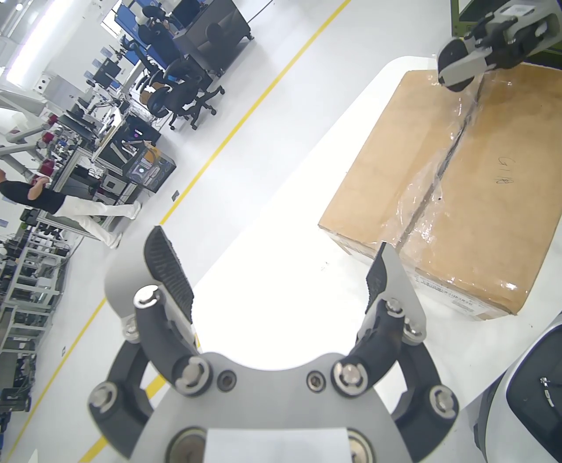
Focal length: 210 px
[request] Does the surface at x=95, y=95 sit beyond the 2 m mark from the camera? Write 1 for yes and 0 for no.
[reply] 1
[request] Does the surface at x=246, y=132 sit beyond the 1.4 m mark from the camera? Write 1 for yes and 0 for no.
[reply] 1
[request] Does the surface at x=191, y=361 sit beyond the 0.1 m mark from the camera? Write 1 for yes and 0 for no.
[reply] 0
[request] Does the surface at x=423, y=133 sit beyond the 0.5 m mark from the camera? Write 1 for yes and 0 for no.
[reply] 0
